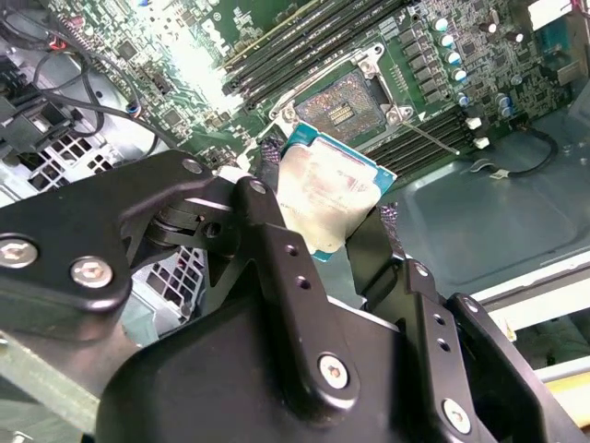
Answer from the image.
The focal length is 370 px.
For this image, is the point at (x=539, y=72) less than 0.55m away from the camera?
yes
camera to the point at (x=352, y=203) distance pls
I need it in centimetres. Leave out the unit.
14.1
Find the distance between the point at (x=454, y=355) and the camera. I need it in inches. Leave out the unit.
3.3
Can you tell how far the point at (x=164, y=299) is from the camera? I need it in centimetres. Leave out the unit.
32.6
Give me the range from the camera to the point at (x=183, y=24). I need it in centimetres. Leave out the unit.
26.6
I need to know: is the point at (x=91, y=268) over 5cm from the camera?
yes
